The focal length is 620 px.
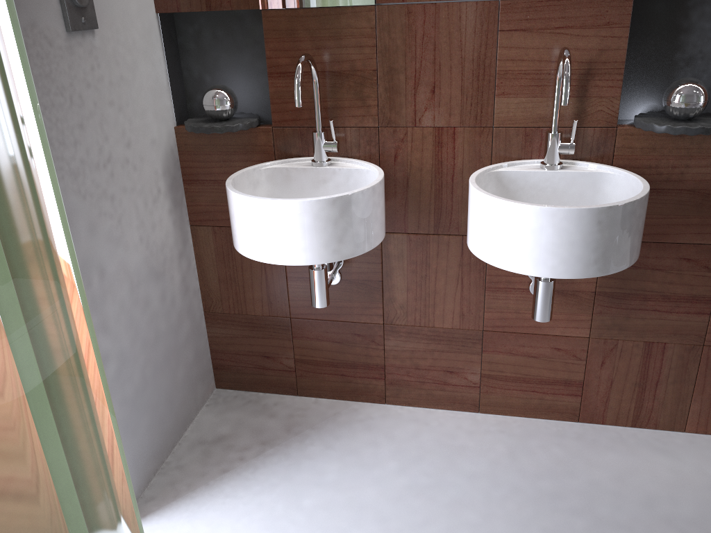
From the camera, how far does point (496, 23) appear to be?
61.6 inches

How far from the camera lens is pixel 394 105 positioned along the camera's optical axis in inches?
67.0

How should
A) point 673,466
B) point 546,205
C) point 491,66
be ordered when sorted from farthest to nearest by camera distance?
point 673,466, point 491,66, point 546,205

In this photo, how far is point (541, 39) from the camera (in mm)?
1560

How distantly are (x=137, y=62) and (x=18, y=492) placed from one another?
160 cm

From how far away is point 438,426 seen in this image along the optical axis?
6.59 ft

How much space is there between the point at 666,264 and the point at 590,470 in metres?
0.63

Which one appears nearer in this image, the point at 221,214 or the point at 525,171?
the point at 525,171

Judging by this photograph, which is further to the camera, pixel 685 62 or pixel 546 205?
pixel 685 62

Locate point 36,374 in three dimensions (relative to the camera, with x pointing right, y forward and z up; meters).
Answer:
(-0.14, 0.27, -0.05)

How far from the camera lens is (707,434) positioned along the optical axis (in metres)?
1.91

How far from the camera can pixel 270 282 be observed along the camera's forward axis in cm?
202

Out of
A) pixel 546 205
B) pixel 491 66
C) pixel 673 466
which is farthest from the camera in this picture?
pixel 673 466

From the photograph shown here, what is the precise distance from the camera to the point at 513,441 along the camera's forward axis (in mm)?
1928

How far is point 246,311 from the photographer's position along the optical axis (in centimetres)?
208

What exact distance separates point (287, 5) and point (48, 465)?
1578mm

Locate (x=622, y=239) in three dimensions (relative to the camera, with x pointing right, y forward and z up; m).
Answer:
(0.59, 1.36, 0.06)

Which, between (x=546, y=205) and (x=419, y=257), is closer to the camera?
(x=546, y=205)

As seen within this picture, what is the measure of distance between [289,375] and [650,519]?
1.18 meters

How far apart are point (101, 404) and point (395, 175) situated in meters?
1.52

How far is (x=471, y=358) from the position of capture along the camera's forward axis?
6.49 ft

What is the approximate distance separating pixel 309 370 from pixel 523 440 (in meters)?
0.74

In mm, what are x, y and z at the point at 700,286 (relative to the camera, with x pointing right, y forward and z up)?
(971, 1731, -56)
